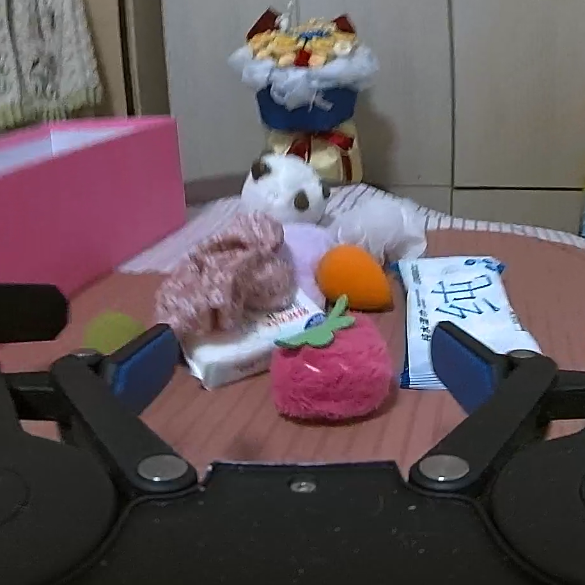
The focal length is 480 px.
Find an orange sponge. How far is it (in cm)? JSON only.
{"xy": [353, 280], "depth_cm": 30.4}
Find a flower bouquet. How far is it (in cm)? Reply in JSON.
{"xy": [305, 78], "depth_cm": 81.8}
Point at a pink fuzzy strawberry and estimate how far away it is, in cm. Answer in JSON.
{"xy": [331, 376], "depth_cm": 20.3}
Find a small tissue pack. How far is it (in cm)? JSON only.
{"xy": [245, 347], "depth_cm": 24.6}
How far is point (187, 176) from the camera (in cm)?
123.3
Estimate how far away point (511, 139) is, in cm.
103.8
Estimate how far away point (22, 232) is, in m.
0.29
